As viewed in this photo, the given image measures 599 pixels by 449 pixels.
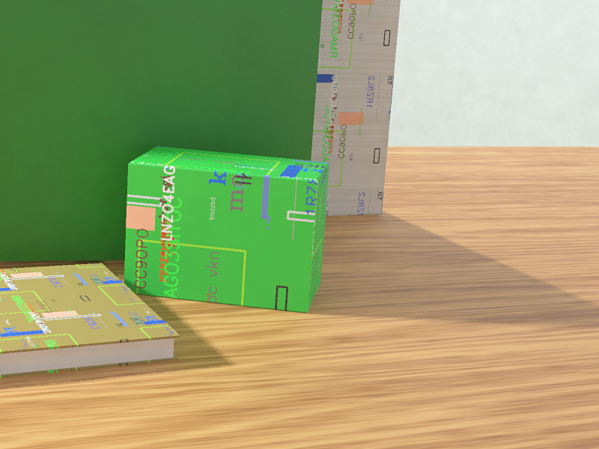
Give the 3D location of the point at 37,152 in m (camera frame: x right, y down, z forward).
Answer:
(-0.141, -0.039, 0.621)

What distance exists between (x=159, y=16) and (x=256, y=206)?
0.411ft

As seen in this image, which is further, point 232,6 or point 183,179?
point 232,6

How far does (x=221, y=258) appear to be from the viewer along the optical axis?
1.916ft

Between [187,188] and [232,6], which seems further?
[232,6]

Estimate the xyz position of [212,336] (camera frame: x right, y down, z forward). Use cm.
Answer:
(-4.1, 5.2, 54.1)

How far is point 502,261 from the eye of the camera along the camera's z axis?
713 millimetres

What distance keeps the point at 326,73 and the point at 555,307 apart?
9.42 inches

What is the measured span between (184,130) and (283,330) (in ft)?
0.47

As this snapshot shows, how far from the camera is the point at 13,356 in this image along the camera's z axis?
475 mm

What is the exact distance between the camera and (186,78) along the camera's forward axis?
634mm

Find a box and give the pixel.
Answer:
(225, 228)

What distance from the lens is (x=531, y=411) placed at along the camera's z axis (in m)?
0.48

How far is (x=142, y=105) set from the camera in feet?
2.07

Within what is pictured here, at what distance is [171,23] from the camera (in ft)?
2.05

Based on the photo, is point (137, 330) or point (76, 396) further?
point (137, 330)

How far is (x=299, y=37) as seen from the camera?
646 mm

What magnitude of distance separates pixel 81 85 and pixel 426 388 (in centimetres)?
25.7
